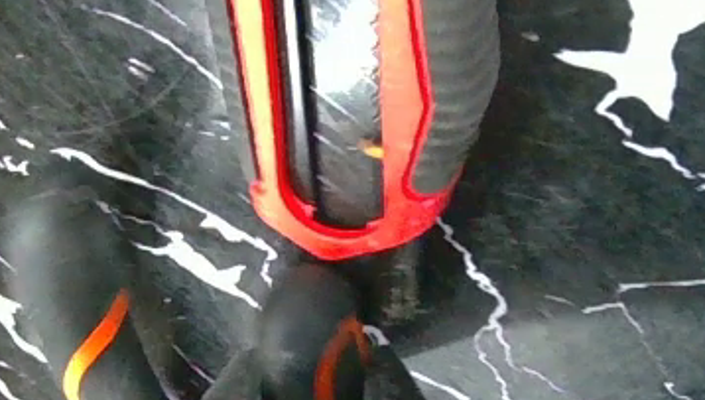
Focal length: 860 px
Input: Let me know the depth of the spot at pixel (233, 268).
Output: 153 millimetres
Input: Distance between the spot at pixel (593, 48) and the spot at pixel (562, 316) please
Output: 45 millimetres
Input: Check which of the spot at pixel (26, 18) and the spot at pixel (593, 48) is farther from the camera.
Output: the spot at pixel (26, 18)
Input: How far is it from the spot at pixel (386, 253) over to the spot at pixel (471, 312)?
Output: 17 millimetres
Input: Distance from camera to the spot at pixel (451, 231): does it exceed 100 millimetres? Write 1 for yes and 0 for no.
Output: 1
Input: Compute the depth of the spot at pixel (562, 316) in camera coordinates.
Output: 130 millimetres
Input: Determine the distance from the spot at pixel (451, 231) to the spot at pixel (233, 268).
Output: 45 millimetres
Input: I'm checking: the spot at pixel (471, 312) further than 200 millimetres from the camera? Write 1 for yes and 0 for no.
Output: 0
